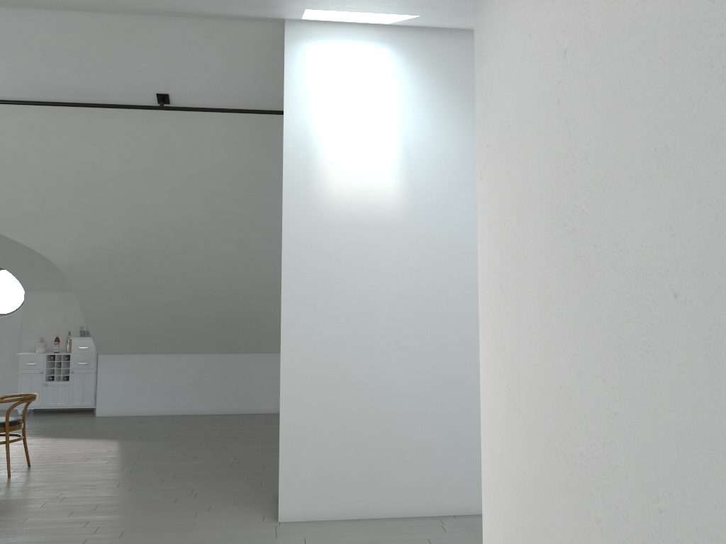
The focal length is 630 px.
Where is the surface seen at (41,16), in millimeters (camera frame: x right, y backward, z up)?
(-2809, -5490, 2068)

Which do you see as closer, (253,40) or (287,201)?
(287,201)

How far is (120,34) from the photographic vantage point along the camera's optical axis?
5.66 metres

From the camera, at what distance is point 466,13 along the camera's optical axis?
323 centimetres

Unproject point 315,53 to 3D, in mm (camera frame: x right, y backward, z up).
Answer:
(-378, -4960, 1578)

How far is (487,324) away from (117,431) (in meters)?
7.41

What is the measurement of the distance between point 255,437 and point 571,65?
7120mm

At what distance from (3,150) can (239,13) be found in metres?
3.54

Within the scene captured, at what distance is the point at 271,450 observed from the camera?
23.0 ft

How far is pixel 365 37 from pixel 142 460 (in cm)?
476

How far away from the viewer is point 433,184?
16.3ft

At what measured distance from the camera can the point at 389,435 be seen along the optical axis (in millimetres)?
4745

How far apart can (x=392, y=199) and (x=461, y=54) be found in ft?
4.37

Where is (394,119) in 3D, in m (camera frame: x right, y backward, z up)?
(0.25, -4.99, 1.06)

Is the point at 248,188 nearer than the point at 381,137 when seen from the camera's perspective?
No

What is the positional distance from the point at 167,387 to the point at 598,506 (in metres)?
9.02

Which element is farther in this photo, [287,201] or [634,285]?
[287,201]

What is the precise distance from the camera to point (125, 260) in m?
7.89

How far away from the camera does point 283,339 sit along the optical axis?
4.72 meters

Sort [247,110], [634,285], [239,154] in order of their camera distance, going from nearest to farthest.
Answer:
[634,285]
[247,110]
[239,154]

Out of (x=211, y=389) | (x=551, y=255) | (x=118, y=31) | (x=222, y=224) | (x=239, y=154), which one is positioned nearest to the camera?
(x=551, y=255)

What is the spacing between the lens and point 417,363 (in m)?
4.82

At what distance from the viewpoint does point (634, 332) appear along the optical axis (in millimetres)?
1121
